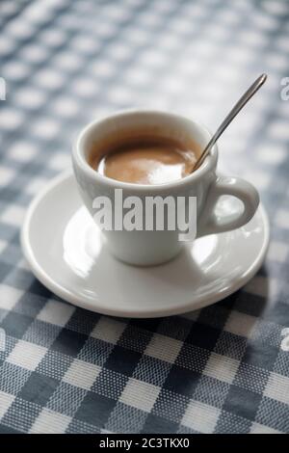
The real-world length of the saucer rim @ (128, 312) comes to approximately 10.3 cm.
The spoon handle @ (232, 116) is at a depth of 37.1 cm.
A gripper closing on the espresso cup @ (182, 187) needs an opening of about 7.2 cm.
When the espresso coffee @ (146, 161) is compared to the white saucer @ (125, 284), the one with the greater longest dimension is the white saucer.
